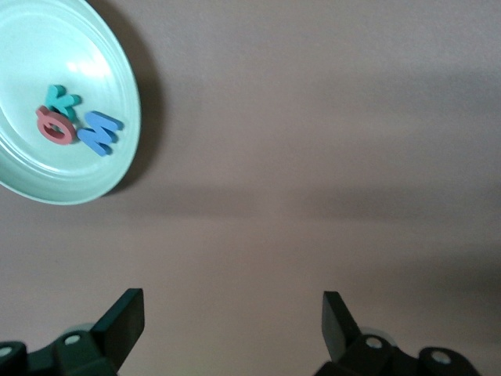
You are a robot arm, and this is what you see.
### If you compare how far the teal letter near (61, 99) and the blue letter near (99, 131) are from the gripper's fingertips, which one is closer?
blue letter

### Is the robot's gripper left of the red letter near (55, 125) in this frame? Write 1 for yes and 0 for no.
0

